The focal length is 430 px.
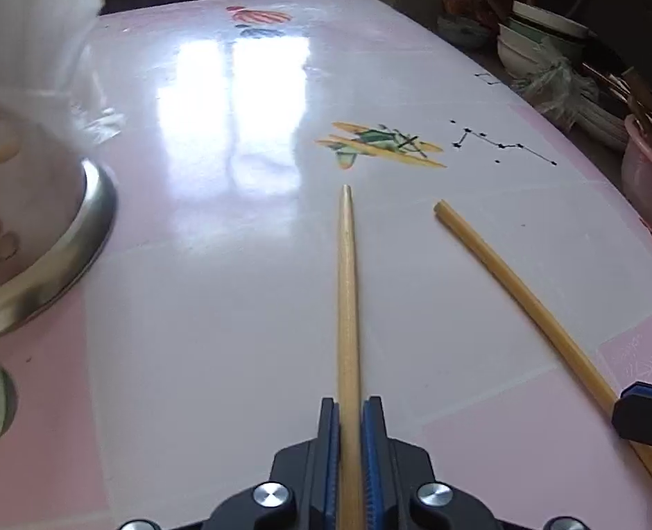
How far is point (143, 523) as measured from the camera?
6.4 cm

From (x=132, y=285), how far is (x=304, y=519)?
0.114 meters

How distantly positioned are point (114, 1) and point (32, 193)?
60.19 inches

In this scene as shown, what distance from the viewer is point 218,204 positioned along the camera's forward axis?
185 millimetres

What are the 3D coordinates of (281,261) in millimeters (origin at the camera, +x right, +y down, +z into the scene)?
(-17, -1, 166)

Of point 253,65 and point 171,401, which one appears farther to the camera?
point 253,65

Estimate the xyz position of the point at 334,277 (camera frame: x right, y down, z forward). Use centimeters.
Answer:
(0.3, 0.5, 16.4)

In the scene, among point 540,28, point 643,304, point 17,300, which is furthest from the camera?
point 540,28

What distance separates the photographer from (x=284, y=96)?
10.23 inches

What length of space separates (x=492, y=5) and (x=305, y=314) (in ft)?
3.273

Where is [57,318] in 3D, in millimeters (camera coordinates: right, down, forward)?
(-101, 17, 137)

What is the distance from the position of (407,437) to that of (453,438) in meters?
0.016

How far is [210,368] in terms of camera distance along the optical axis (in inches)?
5.22

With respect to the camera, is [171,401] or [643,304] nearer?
[171,401]

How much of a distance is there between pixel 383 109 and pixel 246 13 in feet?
0.816

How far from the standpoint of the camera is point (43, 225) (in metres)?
0.134

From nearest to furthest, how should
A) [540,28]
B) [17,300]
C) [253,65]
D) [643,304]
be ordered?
[17,300] < [643,304] < [253,65] < [540,28]

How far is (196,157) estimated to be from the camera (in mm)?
207

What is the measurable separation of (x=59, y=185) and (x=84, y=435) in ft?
0.301

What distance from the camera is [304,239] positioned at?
0.176 m

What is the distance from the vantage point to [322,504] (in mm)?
73

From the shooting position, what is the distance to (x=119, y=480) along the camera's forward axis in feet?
0.339

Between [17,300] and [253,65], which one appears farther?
[253,65]
